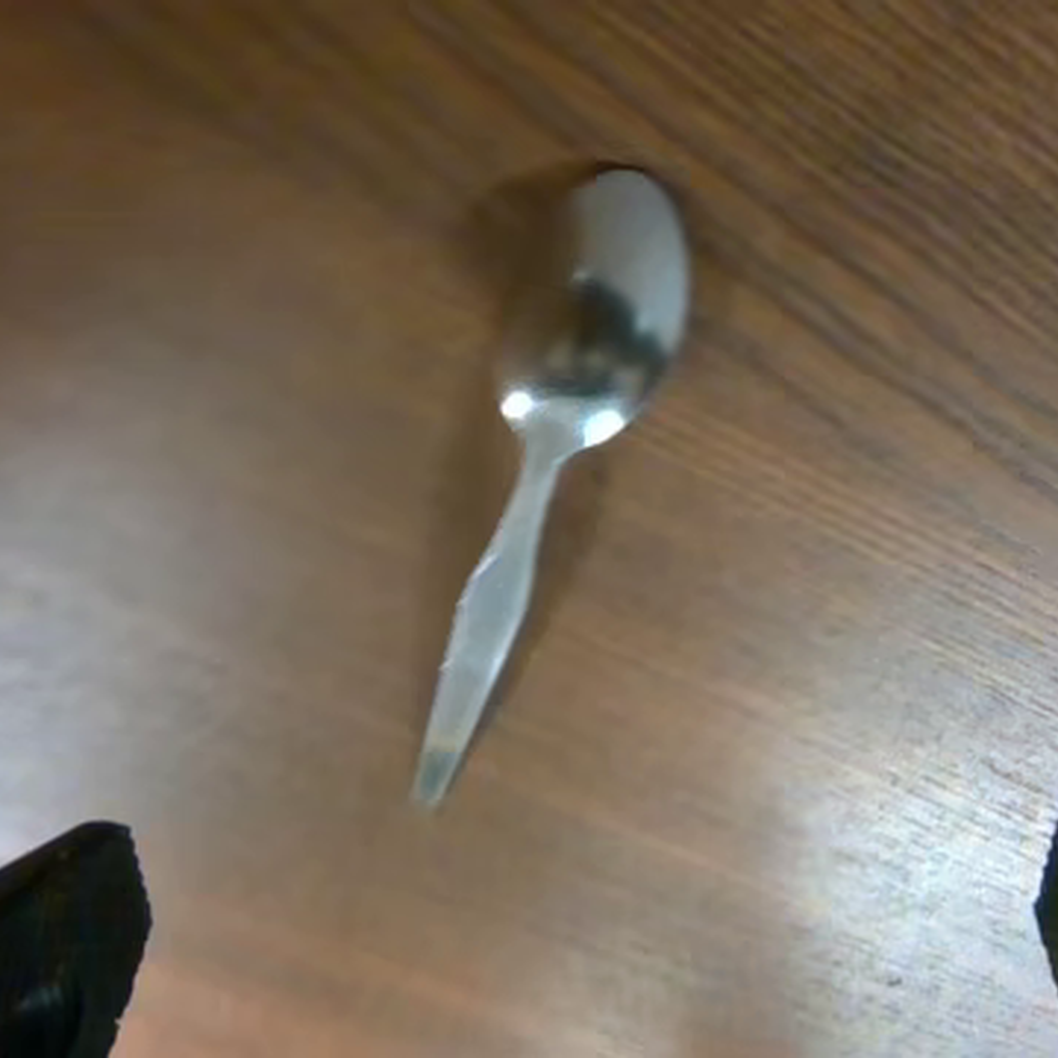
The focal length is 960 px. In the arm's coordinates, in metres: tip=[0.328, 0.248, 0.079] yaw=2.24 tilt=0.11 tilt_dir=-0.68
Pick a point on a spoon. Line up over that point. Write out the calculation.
Spoon: pixel (580, 377)
Where the gripper would land: (647, 503)
Offset right in the image ≈ -0.010 m
Offset up in the image ≈ 0.026 m
Image right, in the arm's axes = (cos(yaw), sin(yaw)) = (cos(2.24), sin(2.24)) = (-0.620, 0.784)
Image up, in the arm's axes = (-sin(yaw), cos(yaw)) = (-0.784, -0.620)
Move = offset right · image right + offset up · image up = -0.010 · (-0.620, 0.784) + 0.026 · (-0.784, -0.620) = (-0.014, -0.024) m
Target = tip + move = (0.328, 0.248) + (-0.014, -0.024) = (0.314, 0.224) m
Length of the move = √((-0.014)² + (-0.024)²) = 0.028 m
Lined up to begin with (within 0.02 m)? 0.028 ≥ 0.02, so no
